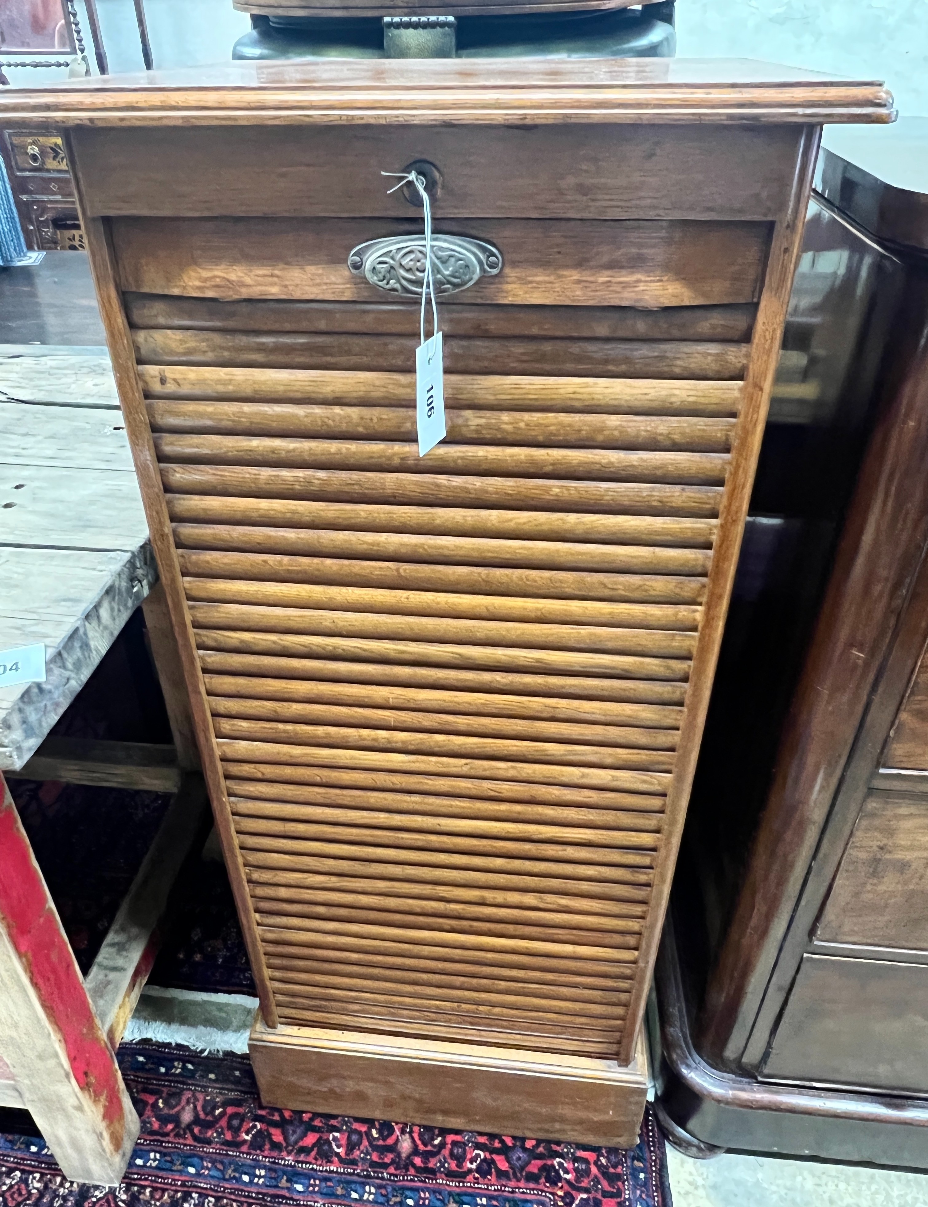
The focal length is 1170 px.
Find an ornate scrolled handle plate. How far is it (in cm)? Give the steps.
Position in the image: (410, 263)
Edges: (348, 264), (502, 262)
Size in the image = √((502 − 348)² + (264 − 262)²) = 154 px
Actual size ≈ 9.7 cm
Distance = focal length × actual size ÷ size in the image = 1170 × 9.7 ÷ 154 = 73.7 cm
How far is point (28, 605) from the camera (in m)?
0.937
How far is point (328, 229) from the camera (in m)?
0.740
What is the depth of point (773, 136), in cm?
68.0
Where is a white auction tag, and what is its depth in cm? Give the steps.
Position in the image: (430, 393)
Edges: (424, 455), (437, 331)
Size in the image = √((437 − 424)² + (455 − 331)²) = 125 px
Actual size ≈ 8.3 cm
Distance = focal length × actual size ÷ size in the image = 1170 × 8.3 ÷ 125 = 77.7 cm
